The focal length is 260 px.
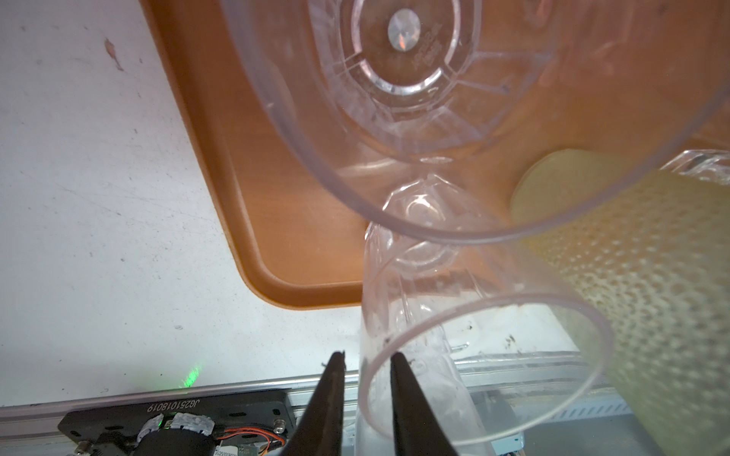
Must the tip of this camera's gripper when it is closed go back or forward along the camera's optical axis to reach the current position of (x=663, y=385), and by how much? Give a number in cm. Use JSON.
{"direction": "back", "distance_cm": 2.2}

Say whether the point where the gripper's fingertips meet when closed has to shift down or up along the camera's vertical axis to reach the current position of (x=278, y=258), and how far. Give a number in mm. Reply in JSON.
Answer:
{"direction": "up", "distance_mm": 31}

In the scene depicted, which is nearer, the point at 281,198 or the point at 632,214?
the point at 632,214

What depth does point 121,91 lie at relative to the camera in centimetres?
11.6

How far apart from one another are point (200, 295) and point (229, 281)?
2.4cm

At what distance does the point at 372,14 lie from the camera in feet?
0.35

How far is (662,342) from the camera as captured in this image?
0.238ft

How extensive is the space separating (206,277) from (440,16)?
0.19m

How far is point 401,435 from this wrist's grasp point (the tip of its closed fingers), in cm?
3.3

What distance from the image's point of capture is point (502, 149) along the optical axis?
13.8 centimetres

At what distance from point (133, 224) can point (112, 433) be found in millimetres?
213

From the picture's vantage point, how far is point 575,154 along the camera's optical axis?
137mm

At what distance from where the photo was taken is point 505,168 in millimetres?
144

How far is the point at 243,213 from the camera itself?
0.15 m

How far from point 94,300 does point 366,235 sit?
190 mm

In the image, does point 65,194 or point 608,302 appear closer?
point 608,302

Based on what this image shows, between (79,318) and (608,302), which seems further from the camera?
(79,318)

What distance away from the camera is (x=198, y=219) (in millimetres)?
150

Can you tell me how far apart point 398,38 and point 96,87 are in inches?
5.38

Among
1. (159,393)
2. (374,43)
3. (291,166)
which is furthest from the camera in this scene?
(159,393)

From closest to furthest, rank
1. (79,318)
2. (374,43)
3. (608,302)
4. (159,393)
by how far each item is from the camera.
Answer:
(608,302), (374,43), (79,318), (159,393)

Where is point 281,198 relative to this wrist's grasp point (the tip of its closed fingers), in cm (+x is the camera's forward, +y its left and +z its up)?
(4.9, 4.7, 6.5)

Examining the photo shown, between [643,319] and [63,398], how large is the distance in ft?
1.30

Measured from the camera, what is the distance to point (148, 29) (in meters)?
0.11

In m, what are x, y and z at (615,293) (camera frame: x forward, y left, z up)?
(0.087, -0.084, -0.022)

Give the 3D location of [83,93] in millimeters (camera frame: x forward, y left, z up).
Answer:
(116, 128, 56)

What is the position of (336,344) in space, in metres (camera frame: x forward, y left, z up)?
(0.214, 0.025, -0.093)
